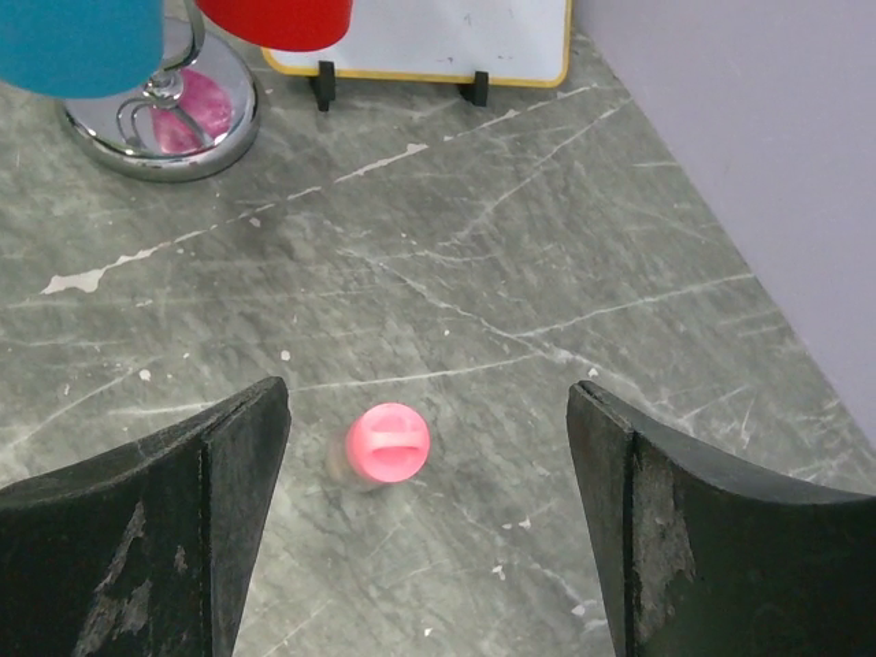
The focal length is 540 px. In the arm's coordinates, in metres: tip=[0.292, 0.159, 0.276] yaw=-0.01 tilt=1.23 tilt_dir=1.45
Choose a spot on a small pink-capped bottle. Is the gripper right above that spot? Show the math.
Small pink-capped bottle: pixel (385, 448)
Spot straight below the gripper: (355, 443)
Error right in the image ~ 0.014 m
Error up in the image ~ -0.002 m
Image right, in the arm's axes = (cos(yaw), sin(yaw)) = (cos(-0.01), sin(-0.01)) = (1.000, -0.010)
Image up, in the arm's axes = (-sin(yaw), cos(yaw)) = (0.010, 1.000)
Move = error right * image right + error up * image up = 0.014 * (1.000, -0.010) + (-0.002) * (0.010, 1.000) = (0.014, -0.002) m
Goal = tip + move = (0.292, 0.159) + (0.014, -0.002) = (0.306, 0.157) m
Length of the move = sqrt(0.014**2 + (-0.002)**2) = 0.014 m
Lined up (within 0.02 m)? 0.014 < 0.02, so yes
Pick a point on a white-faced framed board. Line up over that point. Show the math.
White-faced framed board: pixel (400, 40)
Spot straight below the gripper: (355, 443)
Error right in the image ~ 0.027 m
Error up in the image ~ 0.363 m
Image right, in the arm's axes = (cos(yaw), sin(yaw)) = (cos(-0.01), sin(-0.01)) = (1.000, -0.010)
Image up, in the arm's axes = (-sin(yaw), cos(yaw)) = (0.010, 1.000)
Move = error right * image right + error up * image up = 0.027 * (1.000, -0.010) + 0.363 * (0.010, 1.000) = (0.031, 0.363) m
Goal = tip + move = (0.292, 0.159) + (0.031, 0.363) = (0.323, 0.522) m
Length of the move = sqrt(0.031**2 + 0.363**2) = 0.364 m
Already lined up (within 0.02 m)? 0.364 >= 0.02, so no
